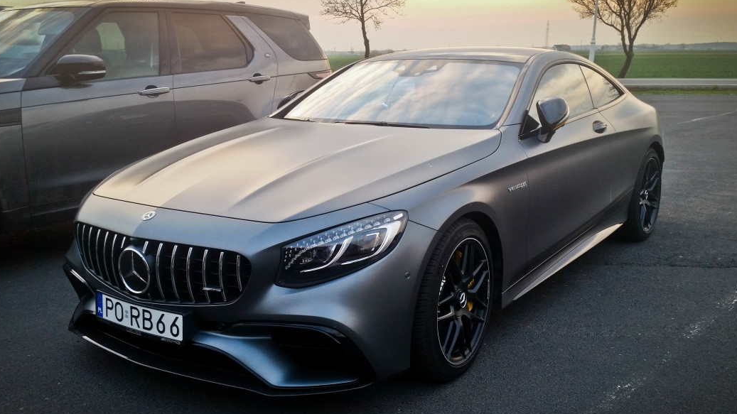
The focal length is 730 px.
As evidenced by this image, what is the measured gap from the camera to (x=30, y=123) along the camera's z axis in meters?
4.97

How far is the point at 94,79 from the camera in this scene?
17.5ft

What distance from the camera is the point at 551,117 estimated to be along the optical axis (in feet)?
13.0

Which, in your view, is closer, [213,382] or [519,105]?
[213,382]

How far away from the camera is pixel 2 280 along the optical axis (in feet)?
16.3

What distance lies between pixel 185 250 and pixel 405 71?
85.1 inches

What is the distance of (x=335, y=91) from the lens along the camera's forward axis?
186 inches

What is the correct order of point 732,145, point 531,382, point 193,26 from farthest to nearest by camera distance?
point 732,145
point 193,26
point 531,382

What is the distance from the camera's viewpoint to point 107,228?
3.18 metres

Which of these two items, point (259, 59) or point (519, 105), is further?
point (259, 59)

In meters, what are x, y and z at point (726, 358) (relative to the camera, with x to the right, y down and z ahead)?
(1.75, 0.74, 3.56)

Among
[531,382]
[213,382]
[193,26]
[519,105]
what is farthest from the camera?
[193,26]

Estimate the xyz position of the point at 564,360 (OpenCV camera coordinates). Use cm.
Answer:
(97, 76, 360)

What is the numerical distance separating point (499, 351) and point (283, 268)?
145cm

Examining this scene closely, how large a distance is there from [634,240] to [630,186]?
0.59 m

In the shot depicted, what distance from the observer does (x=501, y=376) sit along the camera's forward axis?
136 inches

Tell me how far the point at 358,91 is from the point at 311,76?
2.49 meters

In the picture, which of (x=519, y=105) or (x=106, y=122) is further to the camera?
(x=106, y=122)

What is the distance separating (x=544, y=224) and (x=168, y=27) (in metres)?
3.64

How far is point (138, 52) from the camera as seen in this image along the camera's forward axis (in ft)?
18.9

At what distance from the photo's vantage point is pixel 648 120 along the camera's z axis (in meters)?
5.65

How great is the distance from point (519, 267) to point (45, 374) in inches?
94.5

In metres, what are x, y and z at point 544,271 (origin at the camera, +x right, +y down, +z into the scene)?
(0.99, 0.36, 4.11)
